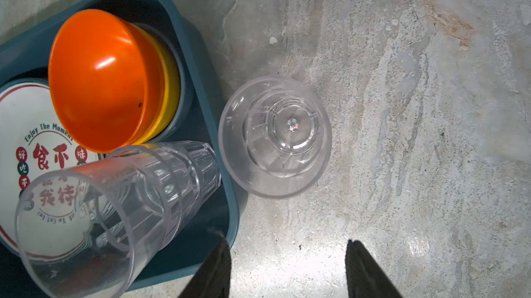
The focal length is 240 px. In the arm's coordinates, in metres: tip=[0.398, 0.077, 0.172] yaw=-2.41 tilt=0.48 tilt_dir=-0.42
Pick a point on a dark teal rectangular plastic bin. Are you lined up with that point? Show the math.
Dark teal rectangular plastic bin: pixel (1, 291)
Going straight down, the gripper lands at: (316, 161)
Error right in the image ~ -0.360 m
Error up in the image ~ -0.147 m
Image right, in the arm's axes = (cos(yaw), sin(yaw)) = (cos(-2.41), sin(-2.41)) = (-0.744, -0.668)
Image up, in the arm's axes = (-sin(yaw), cos(yaw)) = (0.668, -0.744)
Move = error right * image right + error up * image up = -0.360 * (-0.744, -0.668) + (-0.147) * (0.668, -0.744) = (0.170, 0.350) m
Goal = tip + move = (0.398, 0.077) + (0.170, 0.350) = (0.568, 0.427) m
Length of the move = sqrt(0.170**2 + 0.350**2) = 0.389 m
Lined up (within 0.02 m)? 0.389 >= 0.02, so no
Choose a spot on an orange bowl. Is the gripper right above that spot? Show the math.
Orange bowl: pixel (104, 62)
Going straight down, the gripper lands at: (316, 161)
Error right in the image ~ -0.191 m
Error up in the image ~ 0.093 m
Image right, in the arm's axes = (cos(yaw), sin(yaw)) = (cos(-2.41), sin(-2.41)) = (-0.744, -0.668)
Image up, in the arm's axes = (-sin(yaw), cos(yaw)) = (0.668, -0.744)
Move = error right * image right + error up * image up = -0.191 * (-0.744, -0.668) + 0.093 * (0.668, -0.744) = (0.204, 0.058) m
Goal = tip + move = (0.398, 0.077) + (0.204, 0.058) = (0.602, 0.135) m
Length of the move = sqrt(0.204**2 + 0.058**2) = 0.212 m
Lined up (within 0.02 m)? 0.212 >= 0.02, so no
